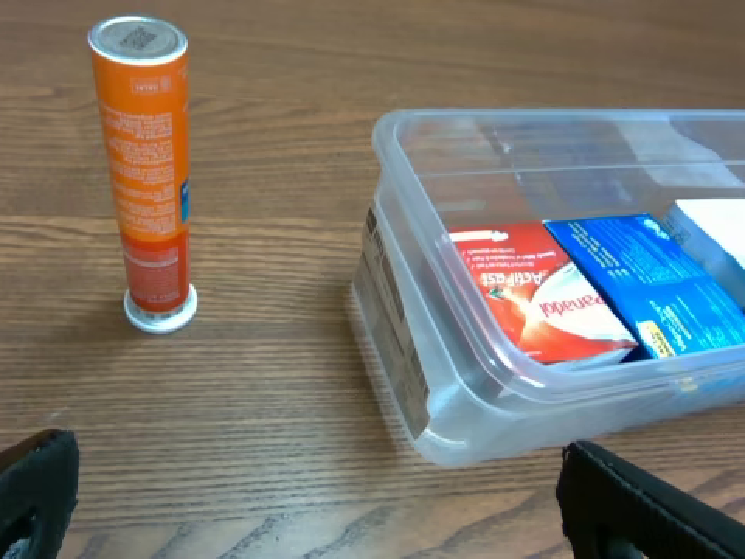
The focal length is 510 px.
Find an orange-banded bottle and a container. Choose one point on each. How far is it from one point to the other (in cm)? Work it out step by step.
Orange-banded bottle: at (137, 44), depth ≈ 14.1 cm
Container: at (481, 168), depth ≈ 26.1 cm
Difference in the image plane ≈ 13.6 cm
Depth difference = 26.1 - 14.1 = 12.0 cm
Distance = √(difference in the image plane² + depth difference²) = √(13.6² + 12.0²) = 18.1 cm
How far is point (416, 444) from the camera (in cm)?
21.9
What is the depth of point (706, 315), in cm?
25.8
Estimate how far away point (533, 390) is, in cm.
14.1
